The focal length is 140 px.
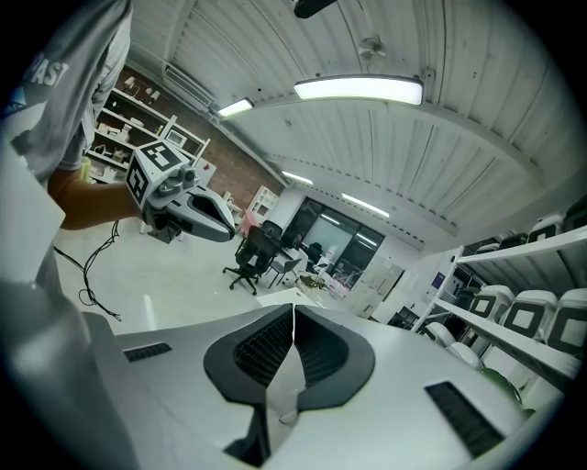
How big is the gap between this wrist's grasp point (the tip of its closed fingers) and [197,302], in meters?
1.763

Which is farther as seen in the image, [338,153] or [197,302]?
[338,153]

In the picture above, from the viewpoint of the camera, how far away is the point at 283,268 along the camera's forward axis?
2.397 meters

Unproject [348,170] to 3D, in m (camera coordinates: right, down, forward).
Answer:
(1.174, -1.434, 2.678)

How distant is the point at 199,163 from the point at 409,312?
6.834 metres

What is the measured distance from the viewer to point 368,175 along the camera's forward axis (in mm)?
2426

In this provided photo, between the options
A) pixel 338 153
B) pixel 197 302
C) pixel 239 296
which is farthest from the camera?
pixel 338 153

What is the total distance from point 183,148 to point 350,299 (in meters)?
6.185

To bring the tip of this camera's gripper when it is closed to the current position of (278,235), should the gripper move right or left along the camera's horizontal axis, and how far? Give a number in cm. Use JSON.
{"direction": "left", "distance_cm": 20.5}

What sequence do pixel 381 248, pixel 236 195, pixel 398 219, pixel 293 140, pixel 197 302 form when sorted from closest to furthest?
pixel 197 302 → pixel 293 140 → pixel 398 219 → pixel 381 248 → pixel 236 195

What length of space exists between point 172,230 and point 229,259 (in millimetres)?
2669

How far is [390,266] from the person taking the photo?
333.3 centimetres

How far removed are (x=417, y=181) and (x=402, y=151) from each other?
1.917ft

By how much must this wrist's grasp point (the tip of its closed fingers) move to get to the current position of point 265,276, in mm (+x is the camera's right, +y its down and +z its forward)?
(-584, 767, 2700)

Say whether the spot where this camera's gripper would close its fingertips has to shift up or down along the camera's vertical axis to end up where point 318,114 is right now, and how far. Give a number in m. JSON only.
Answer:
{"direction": "up", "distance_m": 1.880}

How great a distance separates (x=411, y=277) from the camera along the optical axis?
3098mm

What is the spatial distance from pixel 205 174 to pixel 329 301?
15.435ft

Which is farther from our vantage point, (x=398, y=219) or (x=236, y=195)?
(x=236, y=195)

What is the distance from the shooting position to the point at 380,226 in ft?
13.162

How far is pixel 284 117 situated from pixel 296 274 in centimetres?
303.6

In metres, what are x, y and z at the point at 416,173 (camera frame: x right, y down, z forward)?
(1.797, -0.930, 1.529)

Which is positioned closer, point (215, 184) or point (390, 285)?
point (390, 285)

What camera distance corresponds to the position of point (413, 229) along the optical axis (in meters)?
3.054

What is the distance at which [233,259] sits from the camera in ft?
8.856

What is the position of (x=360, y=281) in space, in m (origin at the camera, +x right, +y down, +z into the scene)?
(1.917, 1.255, 3.654)

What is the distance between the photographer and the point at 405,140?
47.91 inches

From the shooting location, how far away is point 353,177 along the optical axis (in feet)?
9.145
